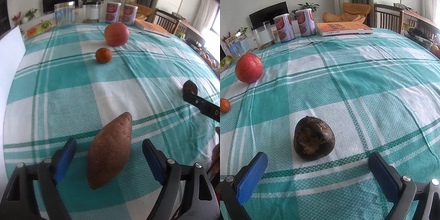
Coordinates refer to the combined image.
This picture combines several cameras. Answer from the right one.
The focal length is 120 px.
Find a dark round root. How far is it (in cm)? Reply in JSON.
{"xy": [313, 138], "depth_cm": 10.6}
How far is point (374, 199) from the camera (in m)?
0.083
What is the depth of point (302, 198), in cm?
9.5
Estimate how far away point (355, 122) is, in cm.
13.8
